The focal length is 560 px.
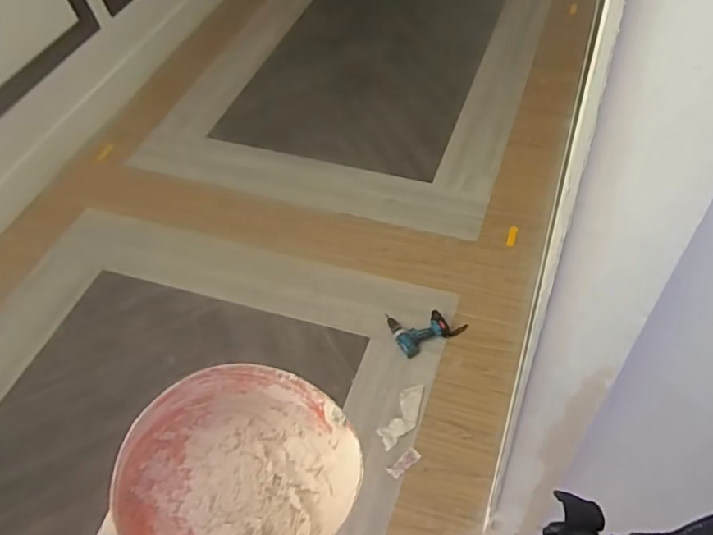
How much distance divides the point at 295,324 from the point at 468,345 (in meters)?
0.701

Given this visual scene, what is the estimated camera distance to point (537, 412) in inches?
34.16

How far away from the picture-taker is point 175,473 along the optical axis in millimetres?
562

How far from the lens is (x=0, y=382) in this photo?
238.7 cm

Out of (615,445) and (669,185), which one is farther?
(615,445)

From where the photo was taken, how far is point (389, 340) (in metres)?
2.233

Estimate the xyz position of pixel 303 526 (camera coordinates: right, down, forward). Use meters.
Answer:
(-0.049, 0.255, 0.568)

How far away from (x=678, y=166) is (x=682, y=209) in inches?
1.98

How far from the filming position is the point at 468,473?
1.977 m

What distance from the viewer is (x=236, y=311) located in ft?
7.821

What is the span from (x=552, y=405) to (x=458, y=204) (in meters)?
1.916

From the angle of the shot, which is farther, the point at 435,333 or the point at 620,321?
the point at 435,333

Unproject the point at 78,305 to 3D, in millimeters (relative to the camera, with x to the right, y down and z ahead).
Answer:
(-1125, 157, 2524)

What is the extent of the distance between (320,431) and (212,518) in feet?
0.433

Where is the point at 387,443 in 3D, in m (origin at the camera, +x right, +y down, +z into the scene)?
(0.116, 0.623, 1.993)

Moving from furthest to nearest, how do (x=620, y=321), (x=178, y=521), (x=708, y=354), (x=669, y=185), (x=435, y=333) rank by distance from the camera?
(x=435, y=333) > (x=708, y=354) > (x=620, y=321) > (x=178, y=521) > (x=669, y=185)

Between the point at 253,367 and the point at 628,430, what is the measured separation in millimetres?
695

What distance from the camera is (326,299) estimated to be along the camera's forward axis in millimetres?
2501

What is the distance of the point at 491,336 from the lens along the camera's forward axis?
218.2cm

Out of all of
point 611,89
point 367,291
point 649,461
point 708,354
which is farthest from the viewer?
point 367,291

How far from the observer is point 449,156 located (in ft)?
9.122

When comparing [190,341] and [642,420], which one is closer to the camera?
[642,420]

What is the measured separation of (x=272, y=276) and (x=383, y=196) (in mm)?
635
